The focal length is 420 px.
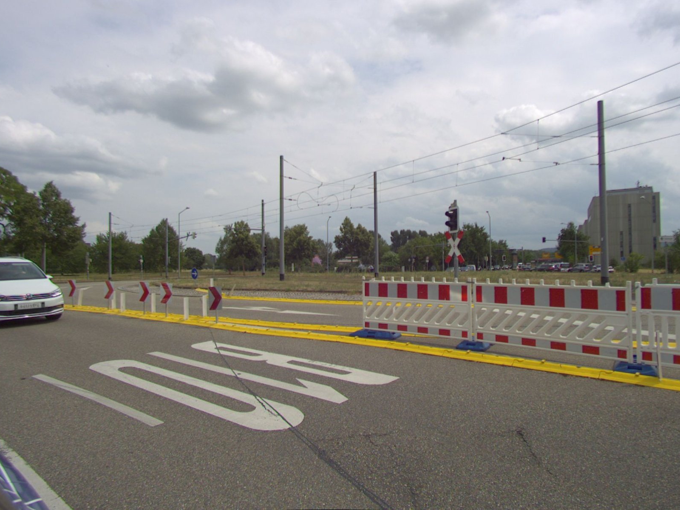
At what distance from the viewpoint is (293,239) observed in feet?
249

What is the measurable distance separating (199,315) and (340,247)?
225ft

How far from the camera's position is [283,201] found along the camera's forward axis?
30100 millimetres

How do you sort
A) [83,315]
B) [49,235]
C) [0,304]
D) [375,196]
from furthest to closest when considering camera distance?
1. [49,235]
2. [375,196]
3. [83,315]
4. [0,304]

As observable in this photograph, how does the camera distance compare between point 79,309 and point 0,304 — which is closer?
point 0,304

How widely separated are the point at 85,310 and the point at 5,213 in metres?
46.4

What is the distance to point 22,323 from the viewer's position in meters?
9.77

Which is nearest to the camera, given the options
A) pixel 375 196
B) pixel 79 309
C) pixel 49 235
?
pixel 79 309

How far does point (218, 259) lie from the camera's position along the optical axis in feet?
253

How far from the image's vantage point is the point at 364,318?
9.46m

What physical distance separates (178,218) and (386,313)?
195ft

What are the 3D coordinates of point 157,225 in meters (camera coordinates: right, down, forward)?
(-31.14, -4.97, 72.01)

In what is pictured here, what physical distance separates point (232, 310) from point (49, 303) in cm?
463

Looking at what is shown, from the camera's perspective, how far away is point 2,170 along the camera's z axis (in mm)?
50068

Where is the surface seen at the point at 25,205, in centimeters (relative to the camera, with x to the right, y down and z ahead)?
(-3467, -534, 4636)

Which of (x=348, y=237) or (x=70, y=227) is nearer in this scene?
(x=70, y=227)

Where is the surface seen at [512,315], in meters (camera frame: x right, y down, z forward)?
(3.94, 1.34, 9.74)

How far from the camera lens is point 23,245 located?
46.4 m

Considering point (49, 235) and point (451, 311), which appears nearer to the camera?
point (451, 311)

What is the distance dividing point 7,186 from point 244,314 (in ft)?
185

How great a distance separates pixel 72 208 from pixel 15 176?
27.9ft

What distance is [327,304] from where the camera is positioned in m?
12.5

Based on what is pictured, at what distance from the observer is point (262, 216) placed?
48601 millimetres
